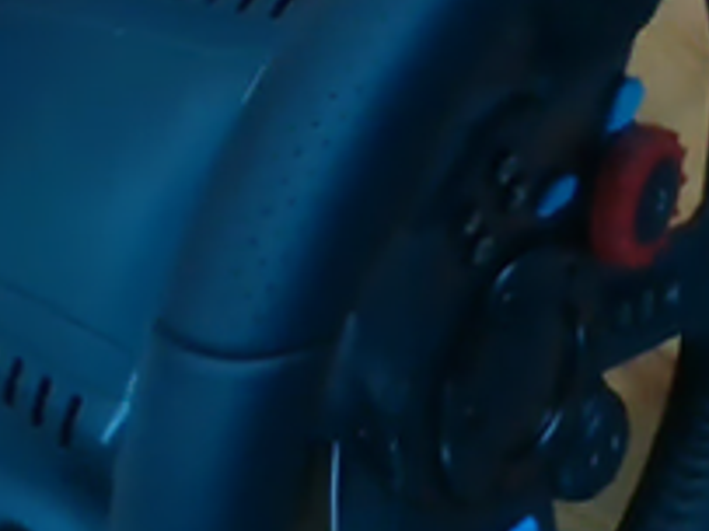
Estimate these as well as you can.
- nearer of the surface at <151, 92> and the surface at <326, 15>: the surface at <326, 15>
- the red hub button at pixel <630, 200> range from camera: 38.2 cm
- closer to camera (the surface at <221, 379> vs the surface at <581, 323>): the surface at <221, 379>
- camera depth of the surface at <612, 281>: 40.7 cm
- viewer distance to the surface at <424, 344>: 34.9 cm
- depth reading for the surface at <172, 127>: 38.0 cm
